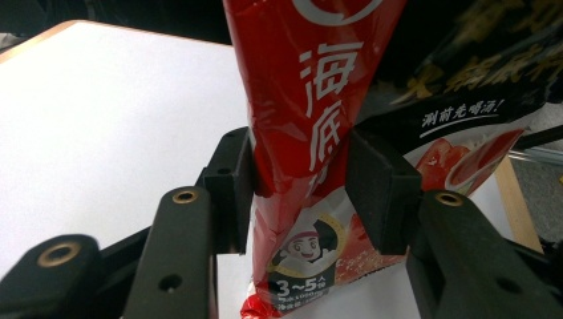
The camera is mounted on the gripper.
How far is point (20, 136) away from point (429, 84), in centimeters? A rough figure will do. about 31 cm
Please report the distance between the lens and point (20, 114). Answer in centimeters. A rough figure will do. about 26 cm
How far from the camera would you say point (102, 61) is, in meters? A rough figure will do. about 0.33 m
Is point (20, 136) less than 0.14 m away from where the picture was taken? nope
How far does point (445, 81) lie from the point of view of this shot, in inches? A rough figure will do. about 4 in
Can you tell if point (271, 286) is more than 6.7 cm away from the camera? yep
